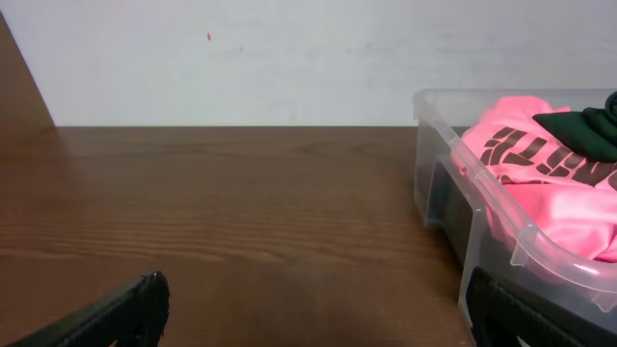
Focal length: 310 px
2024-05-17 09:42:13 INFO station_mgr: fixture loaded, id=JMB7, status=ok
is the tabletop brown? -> Yes, the tabletop is brown.
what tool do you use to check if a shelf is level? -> a spirit level
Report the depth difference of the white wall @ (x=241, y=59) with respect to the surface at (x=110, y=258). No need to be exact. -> Around 0.23 m.
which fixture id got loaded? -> The fixture id is JMB7.
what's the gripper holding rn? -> nothing
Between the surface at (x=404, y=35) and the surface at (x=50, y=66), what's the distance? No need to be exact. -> Around 0.65 m.
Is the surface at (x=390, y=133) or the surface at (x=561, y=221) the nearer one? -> The surface at (x=561, y=221).
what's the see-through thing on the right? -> It's a clear plastic bin.
